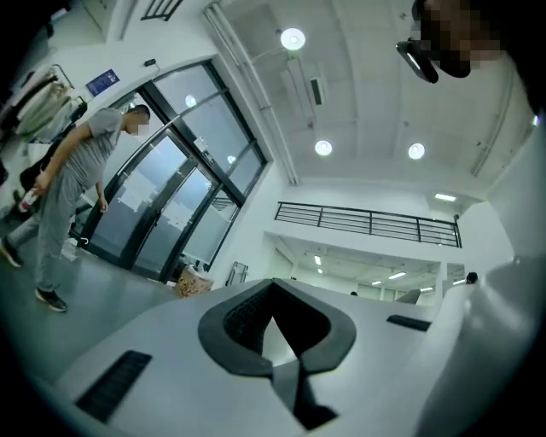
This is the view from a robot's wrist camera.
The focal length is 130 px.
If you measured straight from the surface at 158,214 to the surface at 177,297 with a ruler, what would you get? 1.53 m
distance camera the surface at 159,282 1.87 m
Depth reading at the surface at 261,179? 4.12 m
